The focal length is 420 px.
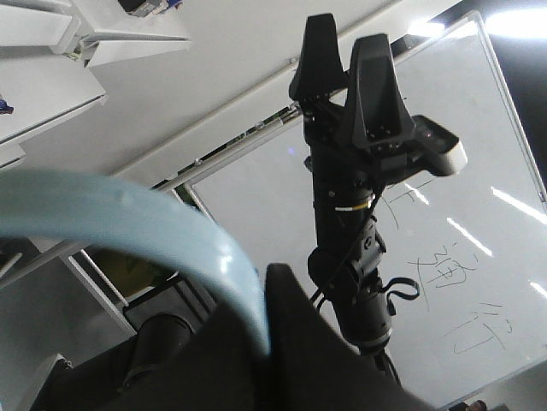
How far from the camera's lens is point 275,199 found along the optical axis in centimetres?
119.8

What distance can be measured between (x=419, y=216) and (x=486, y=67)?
42.5cm

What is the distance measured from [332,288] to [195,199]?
81.8cm

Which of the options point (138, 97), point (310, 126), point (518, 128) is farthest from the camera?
point (138, 97)

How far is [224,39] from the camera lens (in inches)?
51.68

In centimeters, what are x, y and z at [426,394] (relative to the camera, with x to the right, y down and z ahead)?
(53.1, 67.6, 139.0)

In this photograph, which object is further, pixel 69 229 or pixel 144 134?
pixel 144 134

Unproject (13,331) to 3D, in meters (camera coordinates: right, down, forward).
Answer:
(-0.885, 0.515, 1.513)

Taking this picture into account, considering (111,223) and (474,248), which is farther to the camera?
(474,248)

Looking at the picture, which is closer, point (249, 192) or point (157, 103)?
point (249, 192)

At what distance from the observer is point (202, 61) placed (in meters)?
1.331

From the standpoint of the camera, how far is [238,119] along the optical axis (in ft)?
4.696

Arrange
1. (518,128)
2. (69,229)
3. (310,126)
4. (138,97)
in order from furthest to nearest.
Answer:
(138,97) > (518,128) > (310,126) > (69,229)

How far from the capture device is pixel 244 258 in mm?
85

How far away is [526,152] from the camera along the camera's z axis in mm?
1158

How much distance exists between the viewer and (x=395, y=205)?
1200 millimetres

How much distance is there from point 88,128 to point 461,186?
1139 millimetres

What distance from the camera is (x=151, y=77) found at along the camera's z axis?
52.20 inches

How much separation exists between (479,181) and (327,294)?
0.917m

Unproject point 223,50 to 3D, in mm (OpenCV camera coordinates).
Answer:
(-124, -424, 1329)

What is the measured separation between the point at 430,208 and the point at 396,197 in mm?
104

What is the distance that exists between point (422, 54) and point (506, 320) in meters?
0.852

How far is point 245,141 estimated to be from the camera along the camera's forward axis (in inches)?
45.78
